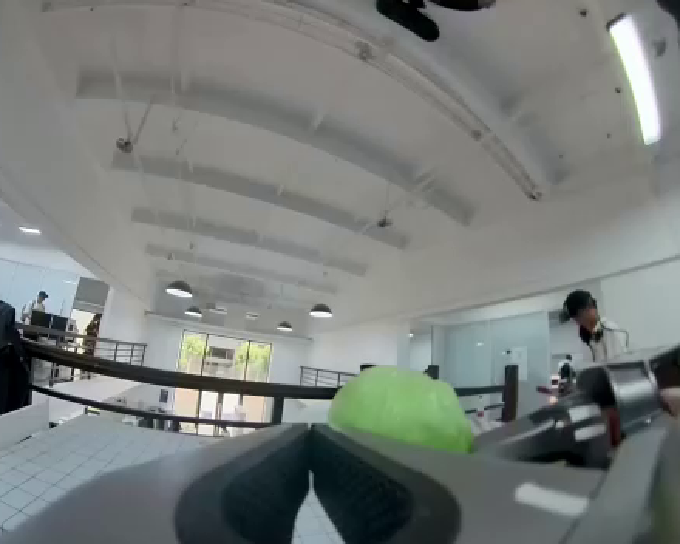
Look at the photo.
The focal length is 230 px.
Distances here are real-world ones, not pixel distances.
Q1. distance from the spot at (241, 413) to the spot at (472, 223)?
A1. 6.31 m.

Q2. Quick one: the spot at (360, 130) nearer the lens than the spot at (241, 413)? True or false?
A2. True.

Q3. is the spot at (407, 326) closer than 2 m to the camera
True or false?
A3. False.

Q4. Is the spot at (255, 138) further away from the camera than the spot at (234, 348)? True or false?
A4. False.

